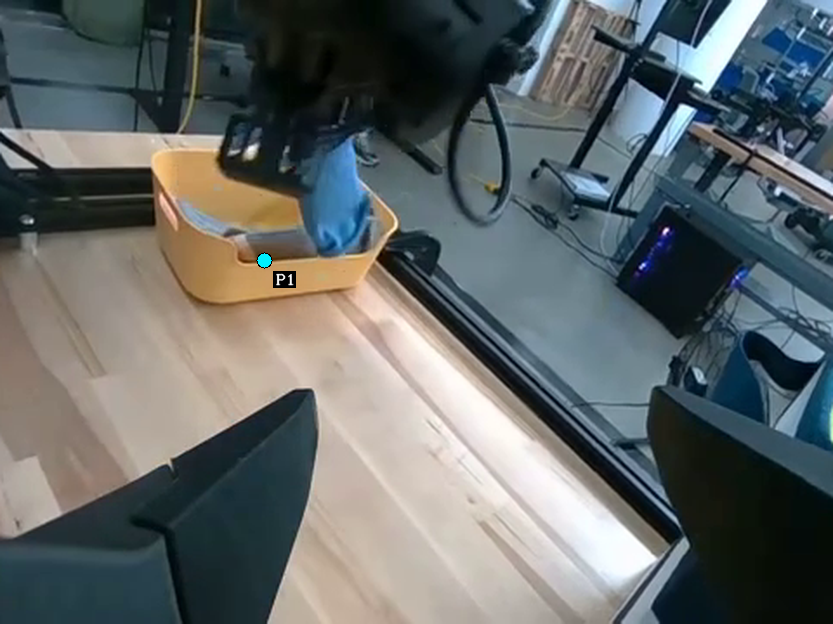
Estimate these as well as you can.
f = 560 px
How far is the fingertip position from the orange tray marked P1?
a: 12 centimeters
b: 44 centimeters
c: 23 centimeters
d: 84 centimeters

b

